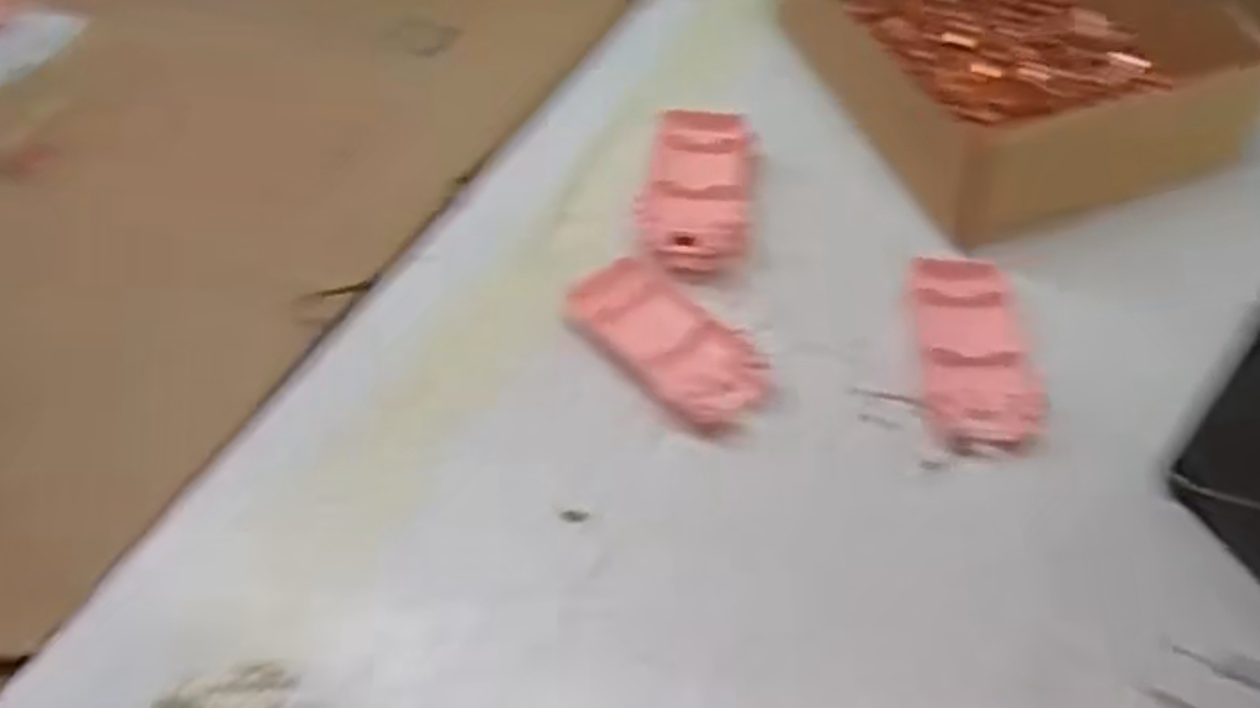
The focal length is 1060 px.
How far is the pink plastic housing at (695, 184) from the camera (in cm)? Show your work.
Edge pixels: (697, 110), (698, 280)
True span ≈ 8.2 cm
Span in pixels = √((698 − 697)² + (280 − 110)²) = 170 px
Depth = focal length × true span ÷ span in pixels = 1060 × 8.2 ÷ 170 = 51.1 cm
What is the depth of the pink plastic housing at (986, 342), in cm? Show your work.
Edge pixels: (964, 258), (987, 452)
True span ≈ 8.5 cm
Span in pixels = √((987 − 964)² + (452 − 258)²) = 195 px
Depth = focal length × true span ÷ span in pixels = 1060 × 8.5 ÷ 195 = 46.2 cm
